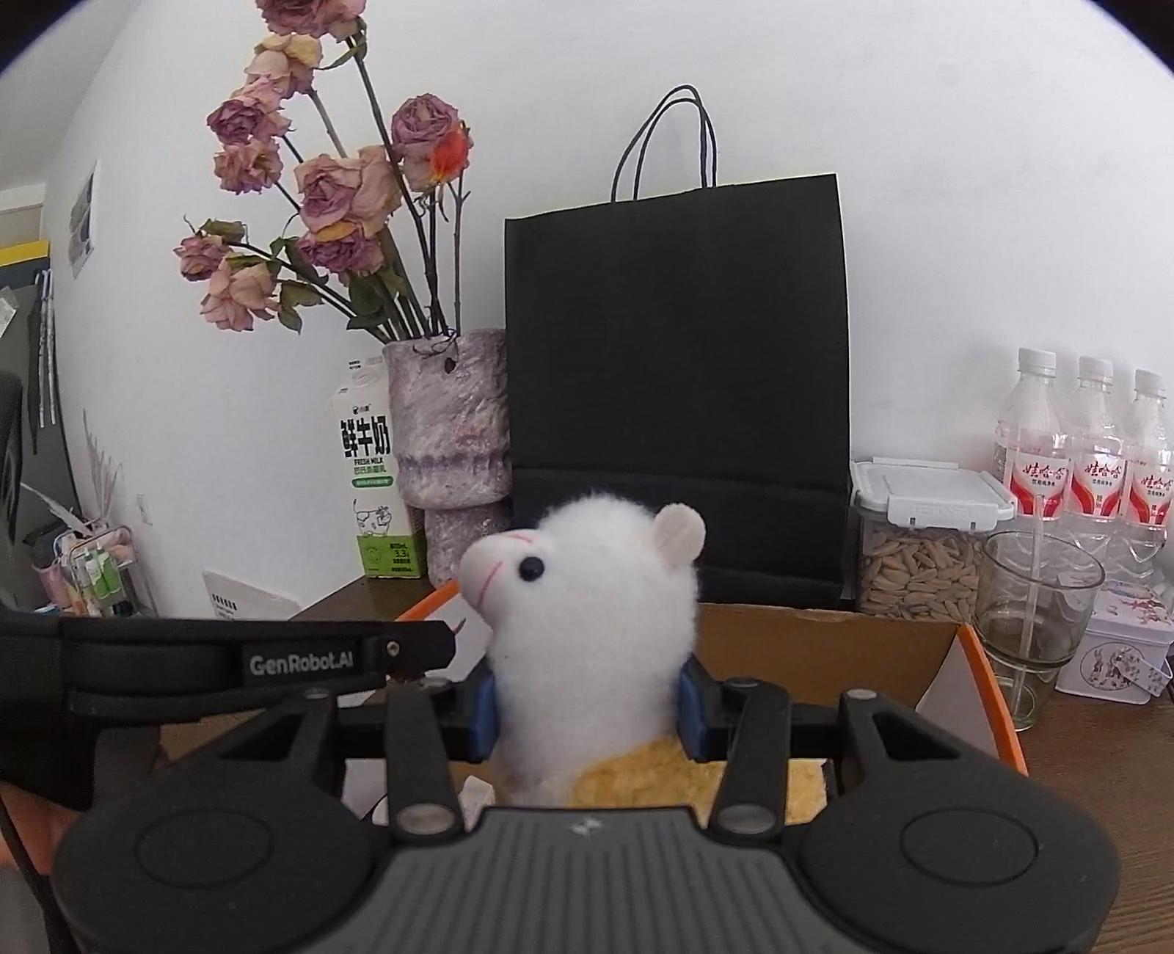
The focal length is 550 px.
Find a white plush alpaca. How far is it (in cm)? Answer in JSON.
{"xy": [588, 601], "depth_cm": 12.0}
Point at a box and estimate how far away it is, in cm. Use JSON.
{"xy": [389, 528], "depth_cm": 53.2}
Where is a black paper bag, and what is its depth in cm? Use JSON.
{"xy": [679, 332], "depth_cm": 33.7}
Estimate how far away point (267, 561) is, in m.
0.854
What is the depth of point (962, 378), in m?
0.348
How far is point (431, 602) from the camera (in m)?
0.335
